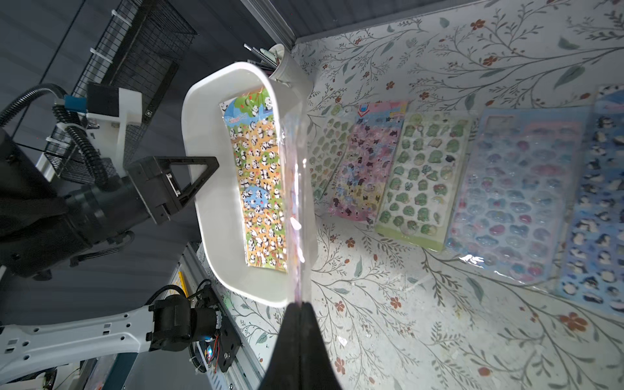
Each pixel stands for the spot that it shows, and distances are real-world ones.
the spot at <141, 206> to the spot at <272, 245> dist:
15.1 centimetres
depth difference (the spot at <416, 36> farther than the spot at <385, 280>):
10.0 centimetres
distance from the spot at <385, 280> to the spot at <342, 104>:
35.0 centimetres
